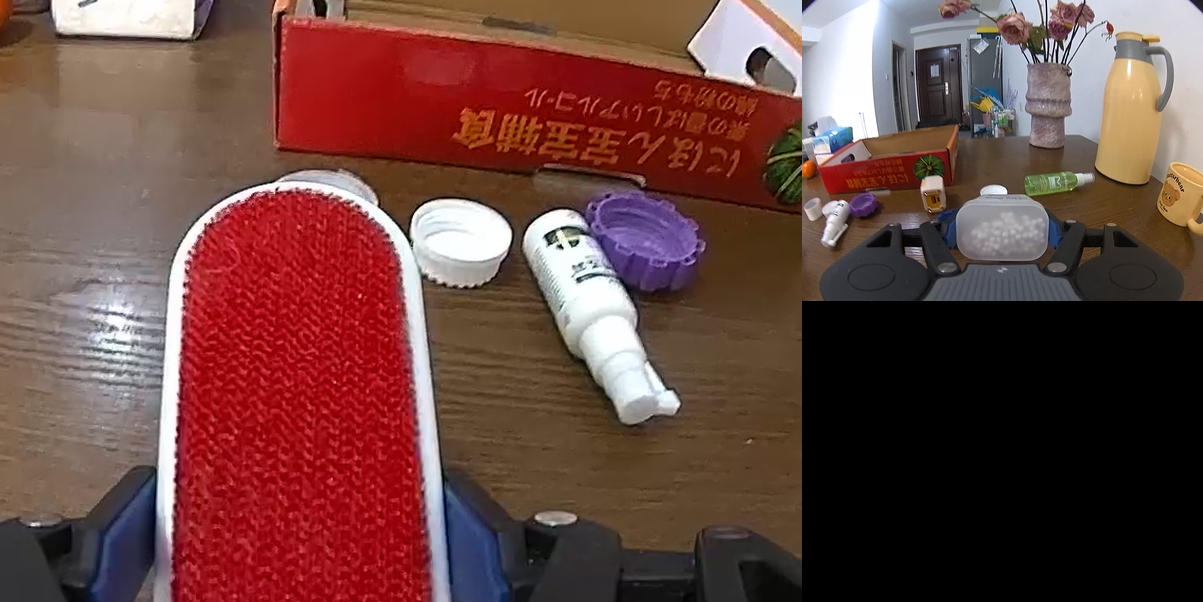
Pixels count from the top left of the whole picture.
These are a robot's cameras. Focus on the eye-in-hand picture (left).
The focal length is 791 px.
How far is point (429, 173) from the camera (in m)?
0.375
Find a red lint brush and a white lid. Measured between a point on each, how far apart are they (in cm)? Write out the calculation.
Red lint brush: pixel (299, 431), depth ≈ 13.1 cm
White lid: pixel (459, 243), depth ≈ 30.9 cm
Gap across the image ≈ 7.6 cm
Depth gap = 30.9 − 13.1 = 17.8 cm
Straight-line distance = √(gap across the image² + depth gap²) = √(7.6² + 17.8²) = 19.4 cm
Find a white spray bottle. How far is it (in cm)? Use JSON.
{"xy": [584, 306], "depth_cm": 26.9}
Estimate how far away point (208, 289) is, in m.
0.140
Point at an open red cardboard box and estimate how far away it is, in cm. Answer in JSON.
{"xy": [518, 117], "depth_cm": 35.8}
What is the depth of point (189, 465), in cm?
12.9
